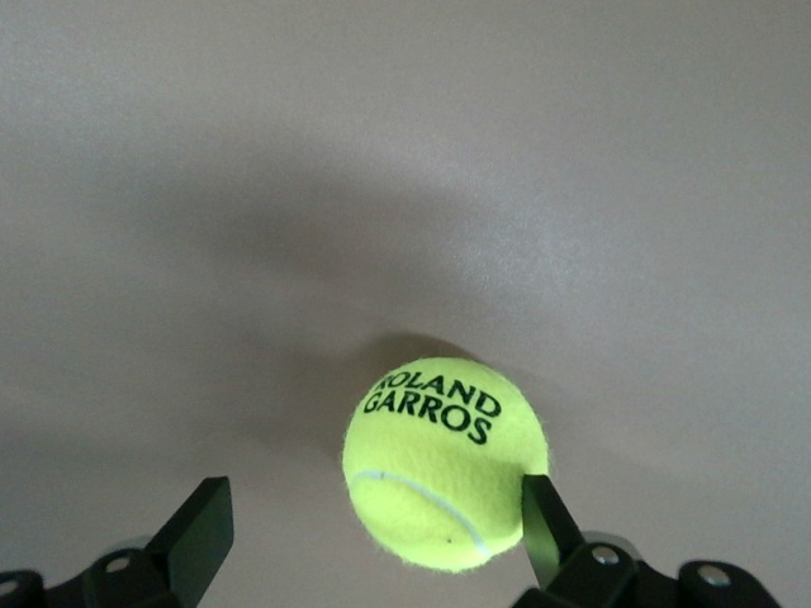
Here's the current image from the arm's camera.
[request] How wide is the ball, for grasping purposes?
[reply] 5.6 centimeters
[request] which is deeper the table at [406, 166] or the ball
[reply] the table
